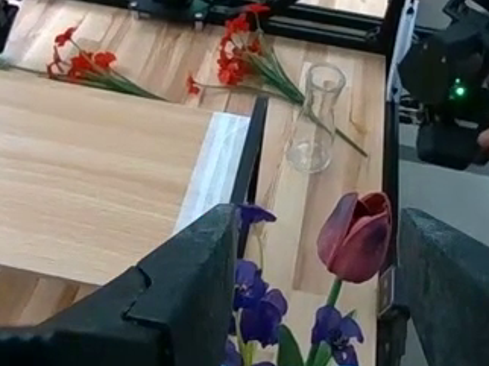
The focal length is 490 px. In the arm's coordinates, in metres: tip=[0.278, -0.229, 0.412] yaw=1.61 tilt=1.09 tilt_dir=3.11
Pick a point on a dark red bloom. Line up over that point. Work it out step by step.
Dark red bloom: pixel (356, 233)
Where the gripper would land: below the image
Gap right in the image: about 0.041 m
Gap up in the image: about 0.067 m
Image right, in the arm's axes = (cos(yaw), sin(yaw)) = (cos(1.61), sin(1.61)) = (-0.039, 0.999)
Image up, in the arm's axes = (-sin(yaw), cos(yaw)) = (-0.999, -0.039)
Move = gap right * image right + gap up * image up = 0.041 * (-0.039, 0.999) + 0.067 * (-0.999, -0.039) = (-0.069, 0.038) m
New position = tip + move = (0.278, -0.229) + (-0.069, 0.038) = (0.209, -0.191) m
Distance to move = sqrt((-0.069)^2 + 0.038^2) = 0.079 m
Lined up already (within 0.02 m)? 0.079 >= 0.02, so no
